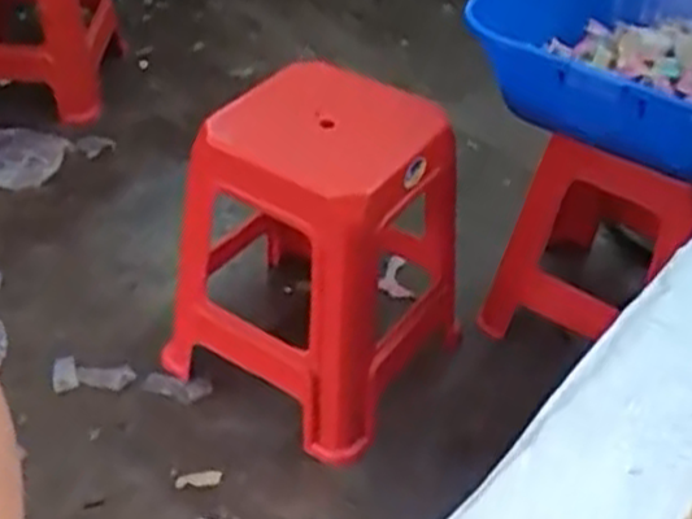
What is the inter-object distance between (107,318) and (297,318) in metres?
0.361

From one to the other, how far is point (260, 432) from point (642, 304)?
83.6cm

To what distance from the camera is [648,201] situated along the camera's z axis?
140.8 cm

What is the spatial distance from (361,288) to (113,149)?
3.303 feet

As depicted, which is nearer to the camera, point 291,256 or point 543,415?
point 543,415

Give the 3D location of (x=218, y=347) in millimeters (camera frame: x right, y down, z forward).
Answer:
(-208, 143, 1529)

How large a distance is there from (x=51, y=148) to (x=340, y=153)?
3.079 ft

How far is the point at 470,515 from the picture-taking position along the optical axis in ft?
2.104

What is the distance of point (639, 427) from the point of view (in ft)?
2.379

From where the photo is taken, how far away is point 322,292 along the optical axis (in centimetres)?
137.6

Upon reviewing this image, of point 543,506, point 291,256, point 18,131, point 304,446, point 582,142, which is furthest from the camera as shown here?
point 18,131

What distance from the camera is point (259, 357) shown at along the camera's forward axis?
148.1cm

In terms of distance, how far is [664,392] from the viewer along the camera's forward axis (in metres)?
0.754

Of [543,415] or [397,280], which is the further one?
[397,280]

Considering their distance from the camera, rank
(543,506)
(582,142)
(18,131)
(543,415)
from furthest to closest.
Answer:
(18,131) > (582,142) > (543,415) > (543,506)

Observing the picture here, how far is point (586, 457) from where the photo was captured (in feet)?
2.275

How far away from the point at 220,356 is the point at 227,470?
187mm

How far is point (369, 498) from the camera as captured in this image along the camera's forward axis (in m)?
1.501

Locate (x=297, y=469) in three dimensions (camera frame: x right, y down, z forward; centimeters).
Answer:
(-7.8, 34.2, 153.0)

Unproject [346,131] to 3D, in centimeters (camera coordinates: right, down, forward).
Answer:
(0.0, -18.4, 135.1)

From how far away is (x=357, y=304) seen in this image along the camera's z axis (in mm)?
1393

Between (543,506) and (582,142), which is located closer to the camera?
(543,506)

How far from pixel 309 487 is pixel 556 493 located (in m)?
0.877
